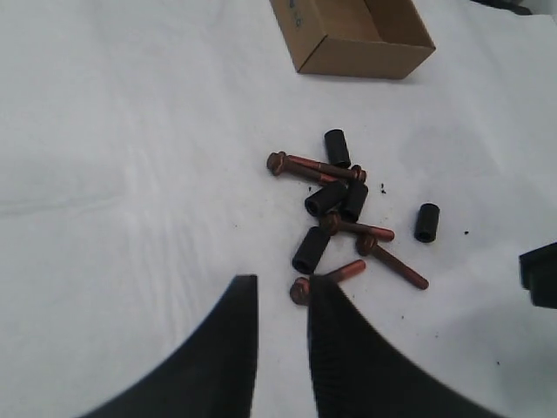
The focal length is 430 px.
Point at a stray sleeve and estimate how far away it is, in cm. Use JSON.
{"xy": [426, 222], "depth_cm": 38.6}
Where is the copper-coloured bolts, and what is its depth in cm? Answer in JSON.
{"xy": [358, 228], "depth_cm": 35.0}
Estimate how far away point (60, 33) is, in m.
0.31
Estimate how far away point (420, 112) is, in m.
0.48
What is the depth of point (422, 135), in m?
0.46
